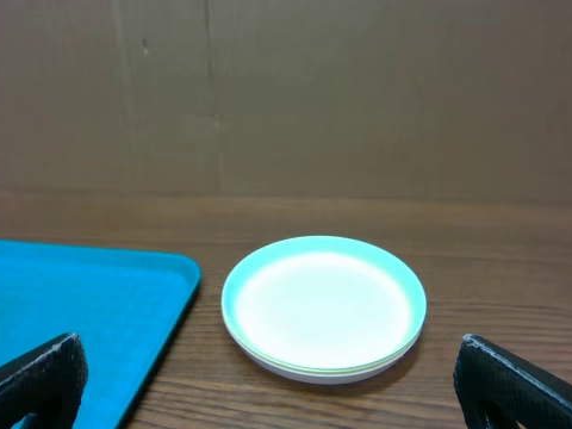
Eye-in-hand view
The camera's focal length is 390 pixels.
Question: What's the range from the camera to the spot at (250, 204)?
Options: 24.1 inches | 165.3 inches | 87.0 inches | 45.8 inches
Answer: 24.1 inches

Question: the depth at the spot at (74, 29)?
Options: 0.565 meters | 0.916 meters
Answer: 0.565 meters

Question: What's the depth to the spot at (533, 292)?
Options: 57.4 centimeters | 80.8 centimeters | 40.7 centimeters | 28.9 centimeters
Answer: 40.7 centimeters

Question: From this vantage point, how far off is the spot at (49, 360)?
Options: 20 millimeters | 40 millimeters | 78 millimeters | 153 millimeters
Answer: 78 millimeters

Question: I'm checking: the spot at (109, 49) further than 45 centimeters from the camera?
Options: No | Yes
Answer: Yes

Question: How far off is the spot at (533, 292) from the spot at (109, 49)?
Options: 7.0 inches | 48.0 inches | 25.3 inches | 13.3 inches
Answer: 25.3 inches

